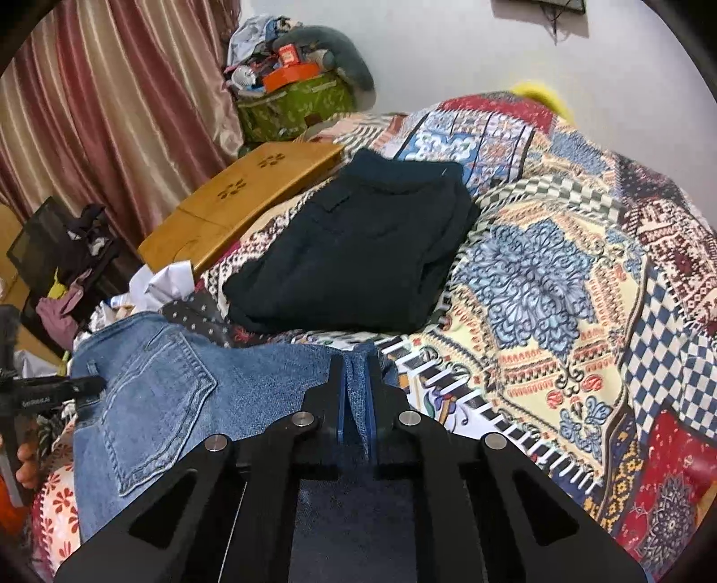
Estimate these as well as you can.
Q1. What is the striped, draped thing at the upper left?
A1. A curtain

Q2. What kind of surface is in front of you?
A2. A bed with a patterned cover

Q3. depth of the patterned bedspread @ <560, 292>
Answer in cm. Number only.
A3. 16.2

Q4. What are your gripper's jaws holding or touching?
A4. Blue denim jeans

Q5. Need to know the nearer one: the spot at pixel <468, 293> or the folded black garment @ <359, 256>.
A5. spot at pixel <468, 293>

